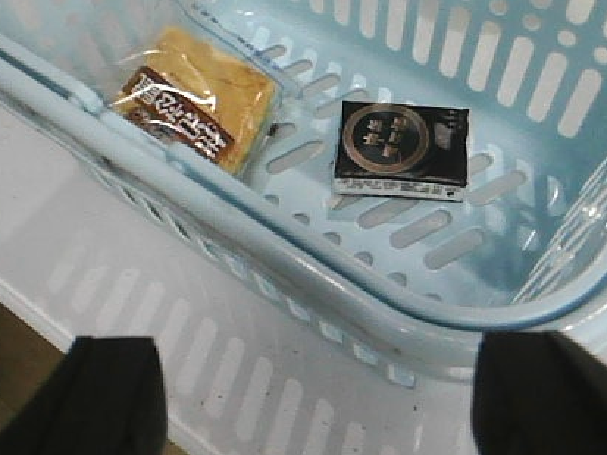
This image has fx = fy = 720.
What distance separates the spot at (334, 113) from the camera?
The camera is 0.449 metres from the spot at (334, 113).
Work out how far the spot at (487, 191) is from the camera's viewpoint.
Somewhere near 0.418 metres.
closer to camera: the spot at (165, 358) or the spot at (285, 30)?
Going with the spot at (165, 358).
